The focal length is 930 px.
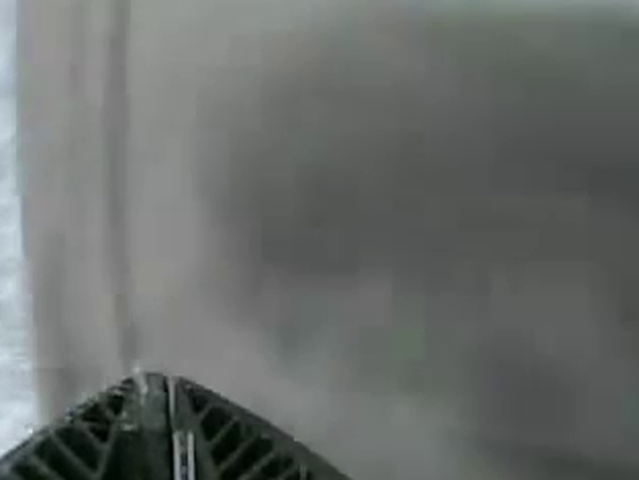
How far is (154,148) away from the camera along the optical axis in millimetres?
151

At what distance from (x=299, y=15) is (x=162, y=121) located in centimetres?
2.8

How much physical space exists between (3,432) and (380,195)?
0.270ft

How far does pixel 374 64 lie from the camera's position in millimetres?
148

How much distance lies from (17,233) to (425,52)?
0.07m

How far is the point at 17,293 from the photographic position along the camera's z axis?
0.16m

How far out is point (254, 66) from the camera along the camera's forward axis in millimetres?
148

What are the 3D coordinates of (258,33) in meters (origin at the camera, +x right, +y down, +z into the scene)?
(-0.010, -0.033, 0.148)

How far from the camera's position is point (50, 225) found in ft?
0.51

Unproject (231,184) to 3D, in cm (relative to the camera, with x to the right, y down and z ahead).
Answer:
(-1.4, -0.9, 15.2)

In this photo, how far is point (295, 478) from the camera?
104 millimetres

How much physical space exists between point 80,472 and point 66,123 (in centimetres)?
6.7

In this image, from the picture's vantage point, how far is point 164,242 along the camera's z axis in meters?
0.15

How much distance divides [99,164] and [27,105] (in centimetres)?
1.6

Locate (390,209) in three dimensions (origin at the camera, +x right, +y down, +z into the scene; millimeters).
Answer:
(11, -5, 150)

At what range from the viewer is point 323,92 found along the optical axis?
0.486 ft

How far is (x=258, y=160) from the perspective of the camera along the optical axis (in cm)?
15.1

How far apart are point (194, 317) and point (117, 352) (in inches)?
0.60
